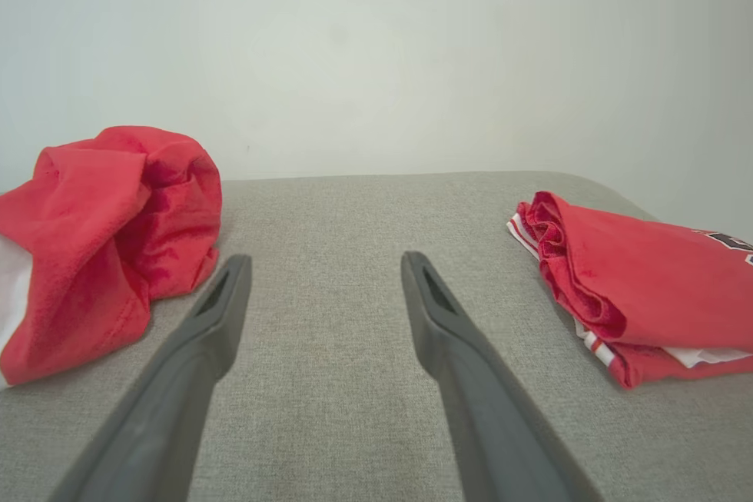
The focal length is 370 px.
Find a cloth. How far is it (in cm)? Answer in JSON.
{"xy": [87, 243], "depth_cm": 20.4}
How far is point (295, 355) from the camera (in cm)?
22.9
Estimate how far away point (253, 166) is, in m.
0.640
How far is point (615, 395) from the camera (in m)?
0.204
